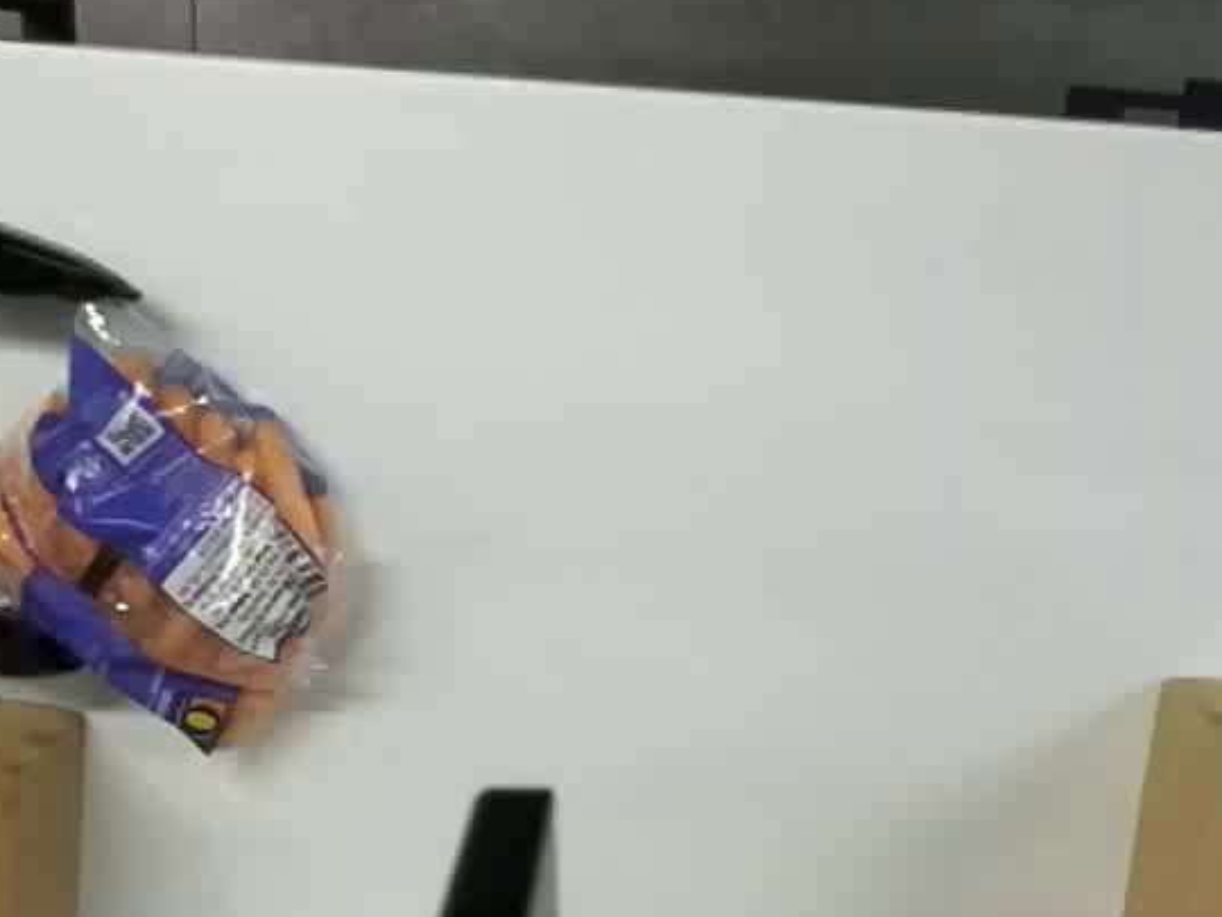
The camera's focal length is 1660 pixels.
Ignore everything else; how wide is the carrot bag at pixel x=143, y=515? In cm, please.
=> 9.5 cm.
